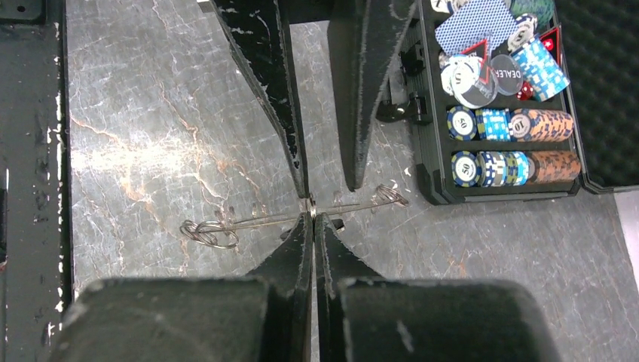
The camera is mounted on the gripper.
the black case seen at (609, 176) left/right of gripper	right
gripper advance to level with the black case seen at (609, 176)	18 centimeters
